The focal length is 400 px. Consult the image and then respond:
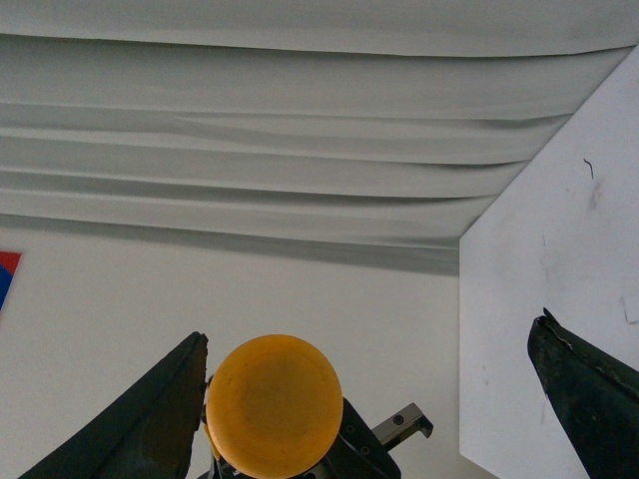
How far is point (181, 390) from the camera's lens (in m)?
0.083

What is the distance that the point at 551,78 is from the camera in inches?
16.96

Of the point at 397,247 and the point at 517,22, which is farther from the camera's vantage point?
the point at 397,247

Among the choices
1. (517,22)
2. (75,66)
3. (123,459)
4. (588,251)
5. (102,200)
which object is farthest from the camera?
(102,200)

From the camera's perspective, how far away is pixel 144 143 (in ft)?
1.822

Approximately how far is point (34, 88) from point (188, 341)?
0.492 meters

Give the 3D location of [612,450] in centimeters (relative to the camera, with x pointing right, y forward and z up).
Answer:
(5.5, 7.4, -3.9)

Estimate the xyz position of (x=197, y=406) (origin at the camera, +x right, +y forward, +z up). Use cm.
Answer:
(-2.8, 9.1, -3.7)

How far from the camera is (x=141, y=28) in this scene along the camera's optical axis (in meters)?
0.360

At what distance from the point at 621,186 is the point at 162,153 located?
0.578m

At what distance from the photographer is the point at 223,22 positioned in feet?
1.161

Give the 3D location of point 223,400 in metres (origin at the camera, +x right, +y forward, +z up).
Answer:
(-0.025, 0.103, -0.041)

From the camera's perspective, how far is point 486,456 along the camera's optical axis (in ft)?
2.205

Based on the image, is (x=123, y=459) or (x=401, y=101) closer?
(x=123, y=459)

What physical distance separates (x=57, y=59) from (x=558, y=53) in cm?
50.8

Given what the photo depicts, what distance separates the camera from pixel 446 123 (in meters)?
0.504

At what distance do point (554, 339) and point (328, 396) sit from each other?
2.24 inches

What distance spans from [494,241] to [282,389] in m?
0.705

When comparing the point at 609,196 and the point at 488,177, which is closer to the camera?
the point at 609,196

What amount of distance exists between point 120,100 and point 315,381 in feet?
1.494

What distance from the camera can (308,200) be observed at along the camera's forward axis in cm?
72.2

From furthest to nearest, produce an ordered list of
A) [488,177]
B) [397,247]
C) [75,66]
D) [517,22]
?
[397,247]
[488,177]
[75,66]
[517,22]

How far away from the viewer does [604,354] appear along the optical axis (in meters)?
0.079
